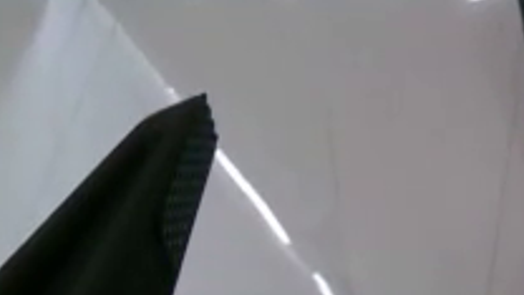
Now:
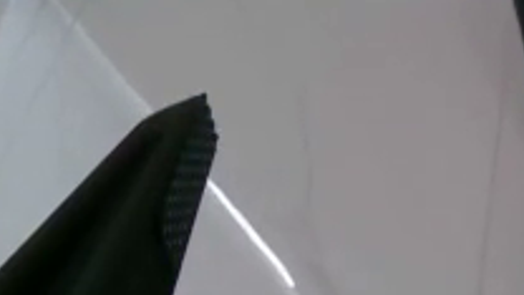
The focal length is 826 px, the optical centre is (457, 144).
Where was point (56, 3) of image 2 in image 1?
[97, 4]
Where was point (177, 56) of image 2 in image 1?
[211, 64]
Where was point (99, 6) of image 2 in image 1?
[138, 10]
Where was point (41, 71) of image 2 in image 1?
[83, 72]
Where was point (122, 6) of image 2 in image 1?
[159, 12]
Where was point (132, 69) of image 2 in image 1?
[171, 72]
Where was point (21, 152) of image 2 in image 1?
[68, 151]
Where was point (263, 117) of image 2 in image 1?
[292, 132]
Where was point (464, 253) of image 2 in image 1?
[473, 272]
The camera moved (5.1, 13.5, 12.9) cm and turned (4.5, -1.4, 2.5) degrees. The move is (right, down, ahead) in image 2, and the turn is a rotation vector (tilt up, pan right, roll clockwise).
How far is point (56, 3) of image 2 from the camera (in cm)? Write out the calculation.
Same point in image 1: (97, 4)
Lens distortion: small
Corrected for the turn = (97, 4) rotated by (-4.5, 1.4, -2.5) degrees = (120, 86)
Shift in y = 86 - 3 = 83 px
Pixels from centre = 86 - 144 = -58 px
Depth = (focal length * move down - pixels from centre * move ahead) / shift = (826 * 13.5 - (-58) * 12.9) / 83 = (11151 - (-748.2)) / 83 = 11899.2 / 83 = 143.4 cm
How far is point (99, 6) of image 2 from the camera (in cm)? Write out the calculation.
Same point in image 1: (138, 10)
Lens distortion: small
Corrected for the turn = (138, 10) rotated by (-4.5, 1.4, -2.5) degrees = (160, 90)
Shift in y = 90 - 6 = 84 px
Pixels from centre = 90 - 144 = -54 px
Depth = (focal length * move down - pixels from centre * move ahead) / shift = (826 * 13.5 - (-54) * 12.9) / 84 = (11151 - (-696.6)) / 84 = 11847.6 / 84 = 141.0 cm
